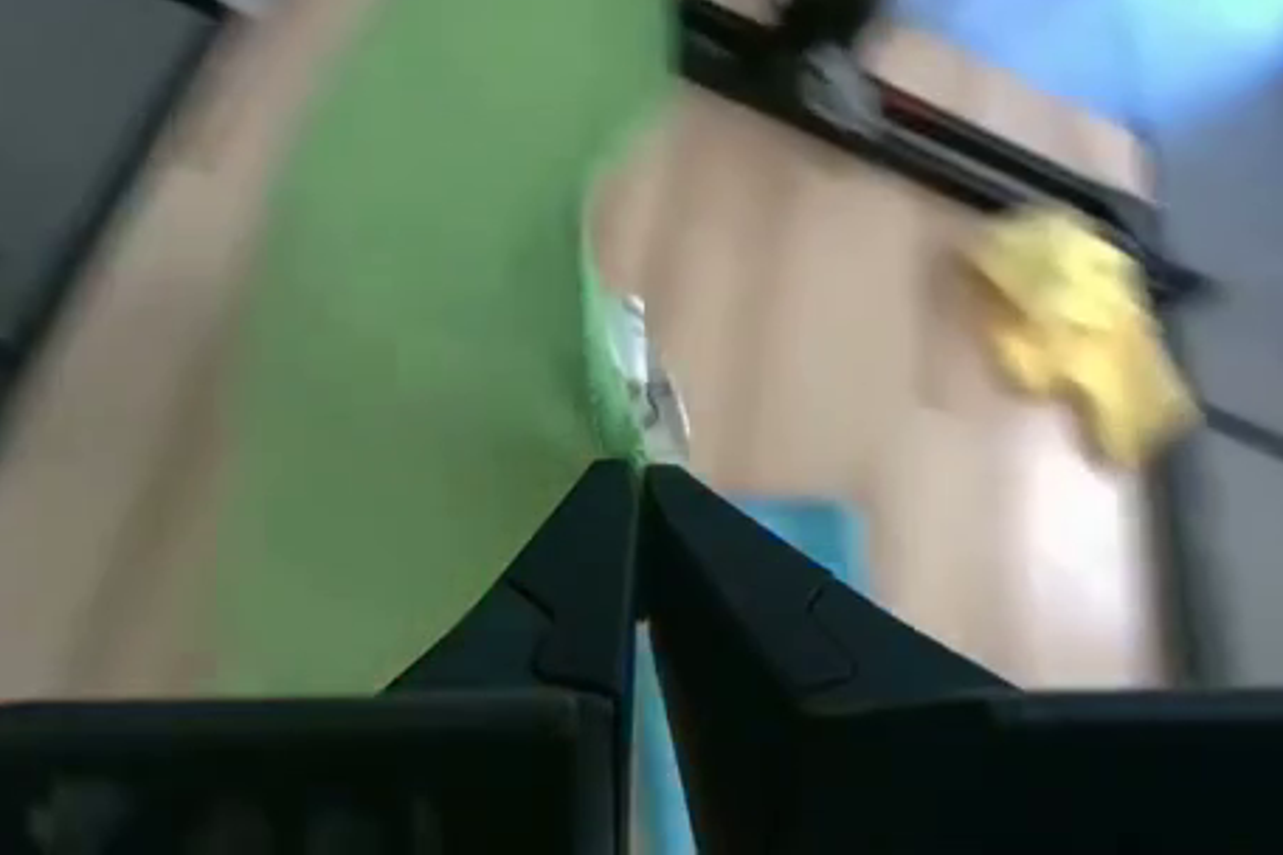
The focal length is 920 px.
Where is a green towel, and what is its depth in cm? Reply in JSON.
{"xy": [429, 400], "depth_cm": 15.3}
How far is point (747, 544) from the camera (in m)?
0.082
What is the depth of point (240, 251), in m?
0.512
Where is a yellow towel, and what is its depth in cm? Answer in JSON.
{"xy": [1067, 310], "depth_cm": 69.2}
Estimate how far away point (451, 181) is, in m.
0.147
